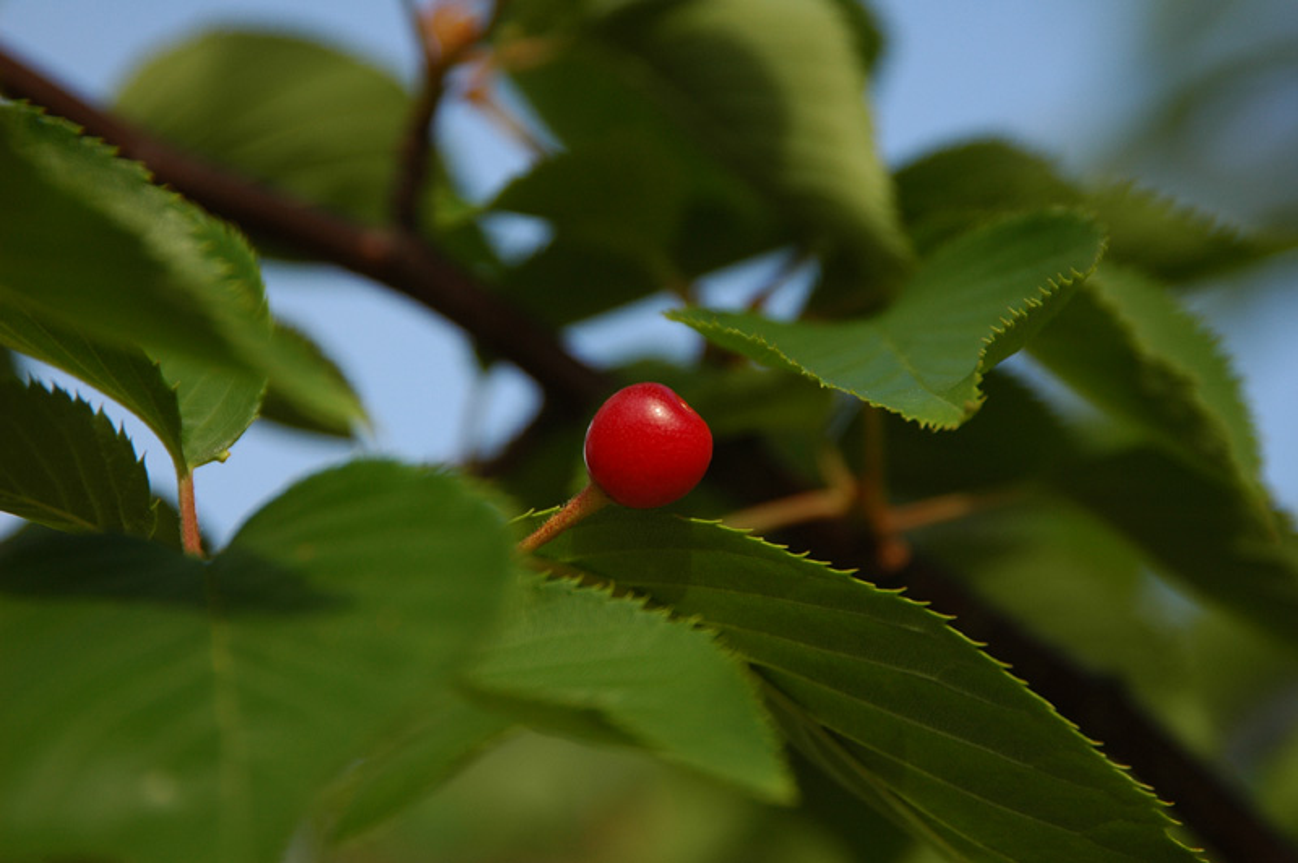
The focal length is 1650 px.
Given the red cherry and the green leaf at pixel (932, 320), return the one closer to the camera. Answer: The red cherry
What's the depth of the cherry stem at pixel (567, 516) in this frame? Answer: 13.1 cm
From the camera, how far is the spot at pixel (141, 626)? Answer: 10.7 cm
